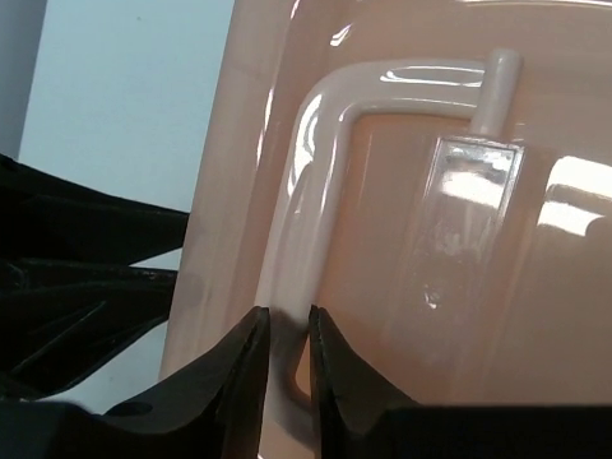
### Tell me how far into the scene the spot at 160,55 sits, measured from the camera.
roughly 49.5 centimeters

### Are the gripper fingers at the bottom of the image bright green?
No, they are black.

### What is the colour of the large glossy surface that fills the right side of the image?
The large glossy surface is a pinkish-beige colour.

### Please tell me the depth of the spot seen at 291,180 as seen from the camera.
roughly 14.8 centimeters

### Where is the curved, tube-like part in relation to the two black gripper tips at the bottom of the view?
A section of the curved, tube-like part is between the two black gripper tips.

